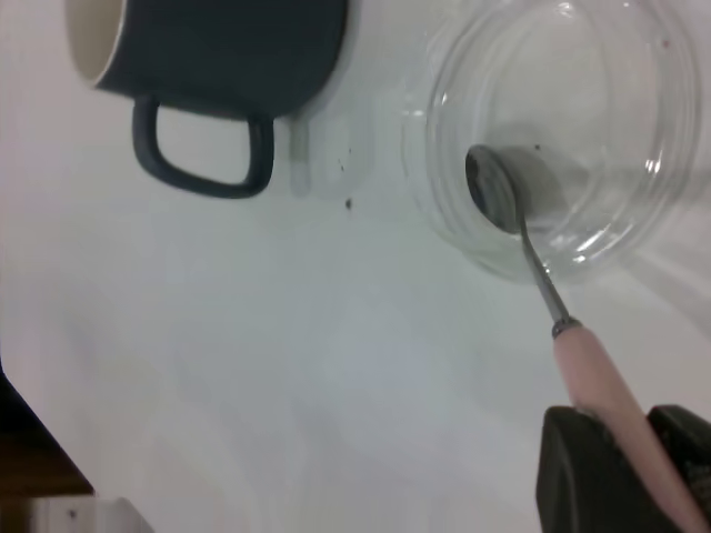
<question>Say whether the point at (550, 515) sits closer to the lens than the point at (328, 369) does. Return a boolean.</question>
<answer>True</answer>
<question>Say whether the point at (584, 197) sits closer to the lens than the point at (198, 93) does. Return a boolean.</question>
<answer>True</answer>
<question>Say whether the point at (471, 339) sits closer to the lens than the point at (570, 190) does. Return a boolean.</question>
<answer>False</answer>
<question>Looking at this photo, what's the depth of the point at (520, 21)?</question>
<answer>About 21.0 cm.</answer>
